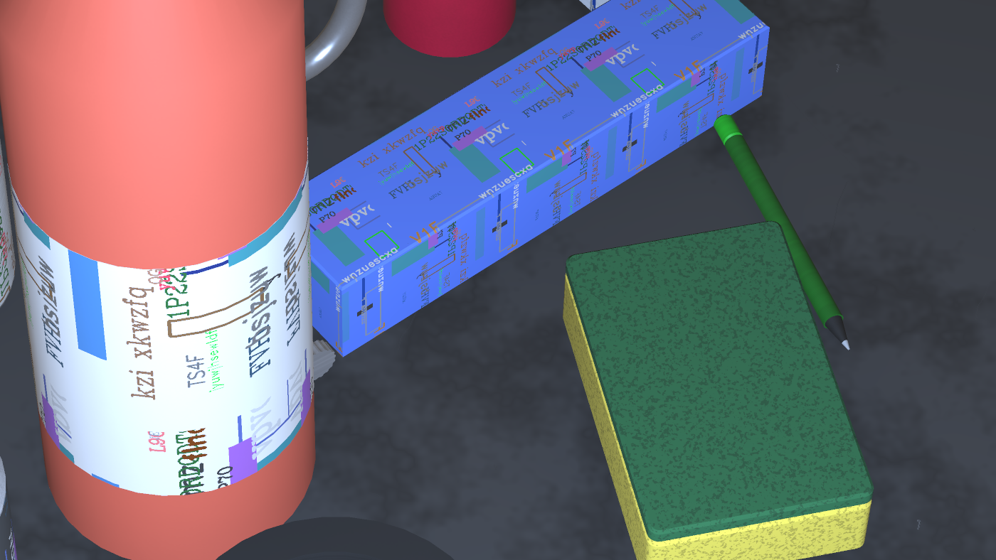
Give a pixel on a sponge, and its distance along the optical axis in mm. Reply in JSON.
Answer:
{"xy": [716, 399], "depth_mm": 1242}

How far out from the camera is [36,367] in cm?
119.8

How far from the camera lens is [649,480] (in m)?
1.22

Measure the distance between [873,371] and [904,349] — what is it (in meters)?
0.01

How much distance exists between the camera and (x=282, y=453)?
121.8 cm

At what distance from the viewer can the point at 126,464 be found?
1.20 m

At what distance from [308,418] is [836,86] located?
0.25 m

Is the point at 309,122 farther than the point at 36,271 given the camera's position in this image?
Yes

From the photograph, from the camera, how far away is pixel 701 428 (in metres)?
1.24

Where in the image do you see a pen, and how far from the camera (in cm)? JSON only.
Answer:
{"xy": [780, 216], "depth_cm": 132.0}

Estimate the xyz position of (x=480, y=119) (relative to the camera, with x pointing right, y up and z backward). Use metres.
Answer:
(-0.006, 0.054, -1.304)

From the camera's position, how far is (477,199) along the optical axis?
128.3cm

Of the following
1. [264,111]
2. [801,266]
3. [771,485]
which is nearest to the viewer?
[264,111]

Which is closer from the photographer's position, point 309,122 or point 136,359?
point 136,359

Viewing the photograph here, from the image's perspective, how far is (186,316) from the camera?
113.4 cm

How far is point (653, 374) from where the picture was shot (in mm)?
1247

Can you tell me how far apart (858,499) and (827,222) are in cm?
13.9

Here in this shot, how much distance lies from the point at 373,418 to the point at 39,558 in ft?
0.39

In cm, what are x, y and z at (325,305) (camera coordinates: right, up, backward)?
(-5.7, -0.9, -127.7)
